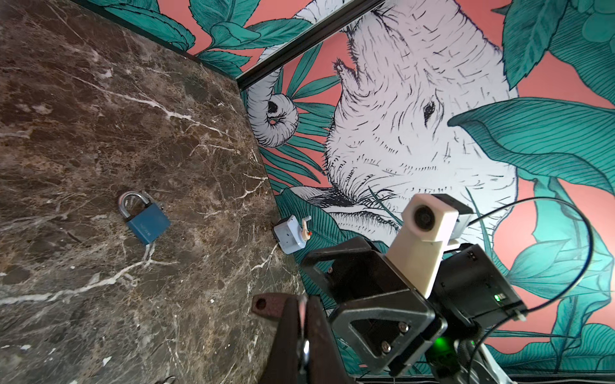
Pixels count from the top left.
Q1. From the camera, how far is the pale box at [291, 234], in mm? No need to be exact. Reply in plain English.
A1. Looking through the camera, the pale box at [291, 234] is about 582 mm away.

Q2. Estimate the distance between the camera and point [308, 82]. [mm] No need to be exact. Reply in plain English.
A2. Looking through the camera, point [308, 82] is about 671 mm away.

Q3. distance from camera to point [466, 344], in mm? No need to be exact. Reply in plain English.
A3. By my estimate, point [466, 344] is 241 mm from the camera.

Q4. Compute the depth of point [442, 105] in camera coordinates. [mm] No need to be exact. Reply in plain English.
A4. Point [442, 105] appears at a camera distance of 552 mm.

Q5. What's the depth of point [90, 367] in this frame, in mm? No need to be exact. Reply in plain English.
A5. From the viewpoint of this photo, point [90, 367] is 226 mm away.

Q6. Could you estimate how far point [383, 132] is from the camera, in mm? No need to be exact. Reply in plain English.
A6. Looking through the camera, point [383, 132] is about 609 mm away.

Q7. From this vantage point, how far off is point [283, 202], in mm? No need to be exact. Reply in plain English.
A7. By my estimate, point [283, 202] is 747 mm from the camera.

